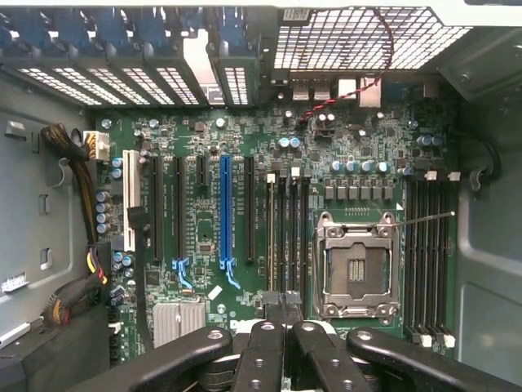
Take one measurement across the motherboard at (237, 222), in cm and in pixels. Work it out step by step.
True span ≈ 31.5 cm
Opposite edges: (98, 226), (450, 218)
Apparent span = √((450 − 98)² + (226 − 218)²) = 352 px
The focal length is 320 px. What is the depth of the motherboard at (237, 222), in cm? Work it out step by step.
Distance from the camera = focal length × true span ÷ apparent span = 320 × 31.5 ÷ 352 = 28.6 cm
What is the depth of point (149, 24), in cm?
16.5
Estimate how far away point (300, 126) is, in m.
0.275
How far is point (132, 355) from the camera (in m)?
0.293
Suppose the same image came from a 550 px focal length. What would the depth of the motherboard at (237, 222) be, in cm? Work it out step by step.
Distance from the camera = focal length × true span ÷ apparent span = 550 × 31.5 ÷ 352 = 49.2 cm
